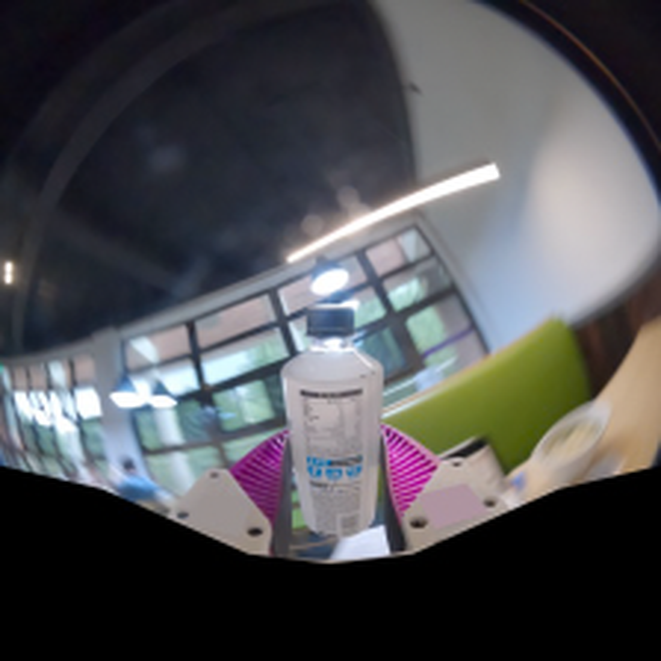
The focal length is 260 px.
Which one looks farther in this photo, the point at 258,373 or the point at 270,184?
the point at 258,373

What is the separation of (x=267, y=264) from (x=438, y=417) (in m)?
2.81

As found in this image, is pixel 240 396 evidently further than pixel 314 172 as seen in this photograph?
Yes

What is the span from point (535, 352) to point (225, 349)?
337.1 cm

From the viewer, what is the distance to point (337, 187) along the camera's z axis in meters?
2.41

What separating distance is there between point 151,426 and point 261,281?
8.870 feet

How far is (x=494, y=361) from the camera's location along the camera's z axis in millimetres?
1052

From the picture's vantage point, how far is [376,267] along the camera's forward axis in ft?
11.23

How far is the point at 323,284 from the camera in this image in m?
2.10

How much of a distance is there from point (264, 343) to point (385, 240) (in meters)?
2.20

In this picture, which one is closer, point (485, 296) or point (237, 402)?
point (485, 296)

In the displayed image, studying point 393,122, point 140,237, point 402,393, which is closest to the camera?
point 393,122

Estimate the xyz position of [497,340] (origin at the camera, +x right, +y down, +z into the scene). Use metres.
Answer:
(1.953, 0.139, 2.597)

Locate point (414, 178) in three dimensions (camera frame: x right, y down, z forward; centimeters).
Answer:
(95.0, -173.5, 249.5)

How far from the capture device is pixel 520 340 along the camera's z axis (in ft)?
3.41

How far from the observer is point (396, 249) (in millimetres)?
3451

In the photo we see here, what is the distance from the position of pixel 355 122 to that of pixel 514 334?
2539 millimetres

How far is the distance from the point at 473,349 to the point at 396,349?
1014mm

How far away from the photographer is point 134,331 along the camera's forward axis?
9.882ft

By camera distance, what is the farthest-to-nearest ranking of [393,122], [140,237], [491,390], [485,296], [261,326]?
1. [261,326]
2. [485,296]
3. [140,237]
4. [393,122]
5. [491,390]

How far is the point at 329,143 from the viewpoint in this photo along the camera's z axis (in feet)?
6.17

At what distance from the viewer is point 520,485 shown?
1.282 ft

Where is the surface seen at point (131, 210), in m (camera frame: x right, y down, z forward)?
(-1.934, -1.137, 1.679)
